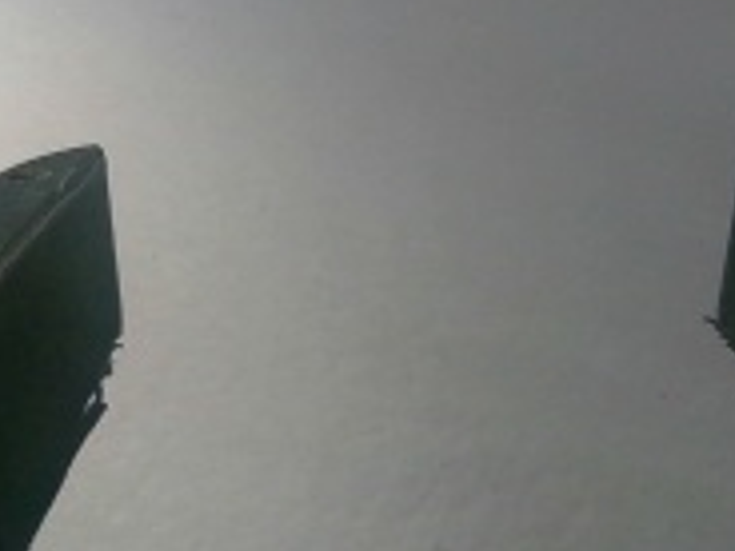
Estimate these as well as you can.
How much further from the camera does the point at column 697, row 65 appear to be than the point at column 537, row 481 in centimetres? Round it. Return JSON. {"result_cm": 4}
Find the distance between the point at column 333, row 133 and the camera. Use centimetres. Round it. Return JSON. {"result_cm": 18}
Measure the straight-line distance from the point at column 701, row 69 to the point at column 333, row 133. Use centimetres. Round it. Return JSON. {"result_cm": 8}
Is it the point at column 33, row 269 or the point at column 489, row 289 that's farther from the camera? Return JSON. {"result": "point at column 489, row 289"}
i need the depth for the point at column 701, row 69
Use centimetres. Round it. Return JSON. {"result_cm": 18}
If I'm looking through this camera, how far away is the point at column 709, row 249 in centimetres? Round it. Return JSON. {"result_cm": 16}
